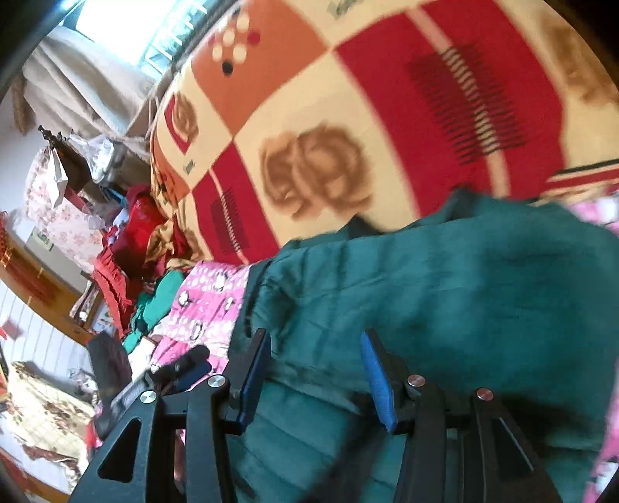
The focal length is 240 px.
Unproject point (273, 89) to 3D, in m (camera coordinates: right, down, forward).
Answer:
(-0.060, -0.285, 0.285)

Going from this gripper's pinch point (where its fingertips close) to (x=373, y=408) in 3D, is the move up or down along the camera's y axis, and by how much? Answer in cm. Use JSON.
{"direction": "down", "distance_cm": 7.4}

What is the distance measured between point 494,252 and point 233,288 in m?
0.469

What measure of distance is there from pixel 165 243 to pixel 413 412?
79.2cm

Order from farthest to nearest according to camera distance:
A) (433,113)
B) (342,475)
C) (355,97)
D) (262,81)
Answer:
1. (262,81)
2. (355,97)
3. (433,113)
4. (342,475)

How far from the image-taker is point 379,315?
0.651 ft

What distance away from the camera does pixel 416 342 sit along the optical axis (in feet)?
0.557

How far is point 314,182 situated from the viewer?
342 mm

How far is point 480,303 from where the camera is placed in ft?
0.486

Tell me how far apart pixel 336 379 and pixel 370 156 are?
0.266m

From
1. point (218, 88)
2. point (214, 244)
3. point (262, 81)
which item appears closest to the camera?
point (262, 81)

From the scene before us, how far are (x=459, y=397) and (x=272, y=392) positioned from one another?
0.219 metres

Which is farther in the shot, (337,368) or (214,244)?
(214,244)

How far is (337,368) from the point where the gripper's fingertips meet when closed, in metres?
0.086

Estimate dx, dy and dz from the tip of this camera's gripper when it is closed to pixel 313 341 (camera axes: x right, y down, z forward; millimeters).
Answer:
(0, 29, 98)

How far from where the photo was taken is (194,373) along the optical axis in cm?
19.4

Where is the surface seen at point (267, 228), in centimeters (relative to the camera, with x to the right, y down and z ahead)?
(-8.6, -8.8, 44.8)

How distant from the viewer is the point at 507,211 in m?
0.175

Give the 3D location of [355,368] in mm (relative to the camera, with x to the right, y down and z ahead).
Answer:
(36, 78, 187)

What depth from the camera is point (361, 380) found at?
0.588ft

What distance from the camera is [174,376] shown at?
0.168m

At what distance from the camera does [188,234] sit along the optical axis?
0.640 meters

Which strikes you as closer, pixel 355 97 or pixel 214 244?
pixel 355 97

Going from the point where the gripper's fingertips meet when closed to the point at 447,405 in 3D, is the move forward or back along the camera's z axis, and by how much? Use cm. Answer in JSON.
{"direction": "back", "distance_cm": 6.6}

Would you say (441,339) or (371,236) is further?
(371,236)

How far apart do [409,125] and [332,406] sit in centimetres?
31.8

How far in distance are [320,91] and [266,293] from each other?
281mm
